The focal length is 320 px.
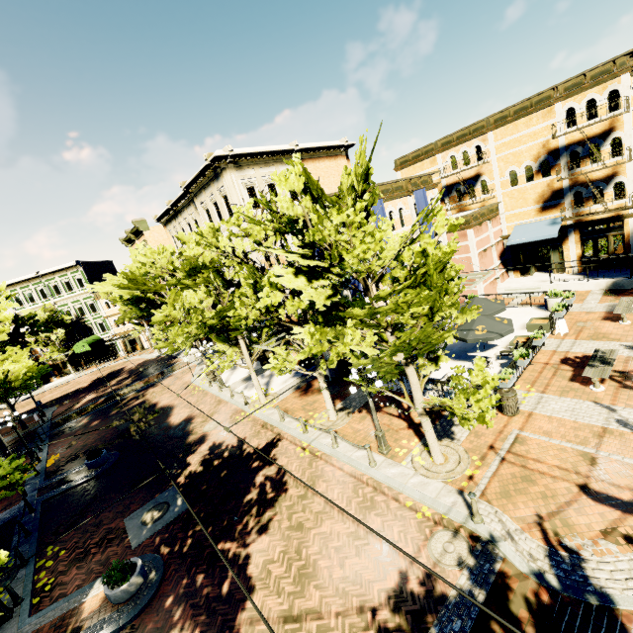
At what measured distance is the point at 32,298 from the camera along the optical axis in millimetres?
43219

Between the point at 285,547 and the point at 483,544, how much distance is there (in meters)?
5.43

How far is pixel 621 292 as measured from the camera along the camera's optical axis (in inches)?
729

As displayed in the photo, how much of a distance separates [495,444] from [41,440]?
2907cm

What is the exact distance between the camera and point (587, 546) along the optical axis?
718 cm

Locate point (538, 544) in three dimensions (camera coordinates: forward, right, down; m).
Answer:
(7.47, 5.24, 5.38)

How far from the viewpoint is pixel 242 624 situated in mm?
7758

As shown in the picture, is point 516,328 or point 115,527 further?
point 516,328

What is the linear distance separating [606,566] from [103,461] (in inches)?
811

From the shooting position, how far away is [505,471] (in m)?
9.50

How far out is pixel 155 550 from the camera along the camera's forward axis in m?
10.7

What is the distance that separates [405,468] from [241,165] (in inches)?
728

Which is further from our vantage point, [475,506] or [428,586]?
[475,506]

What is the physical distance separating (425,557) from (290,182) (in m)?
9.61

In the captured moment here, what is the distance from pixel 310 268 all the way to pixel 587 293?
20.2m

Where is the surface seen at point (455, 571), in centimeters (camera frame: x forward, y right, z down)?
(750, 329, 603)

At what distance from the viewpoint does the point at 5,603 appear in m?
10.3

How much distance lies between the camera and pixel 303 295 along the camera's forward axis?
798 cm

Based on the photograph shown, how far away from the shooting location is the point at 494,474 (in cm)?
953

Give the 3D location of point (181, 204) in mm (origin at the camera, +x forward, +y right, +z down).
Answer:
(25625, -10931, -9089)

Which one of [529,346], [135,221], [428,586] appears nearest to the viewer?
[428,586]

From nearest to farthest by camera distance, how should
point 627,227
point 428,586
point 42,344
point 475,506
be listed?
1. point 428,586
2. point 475,506
3. point 627,227
4. point 42,344
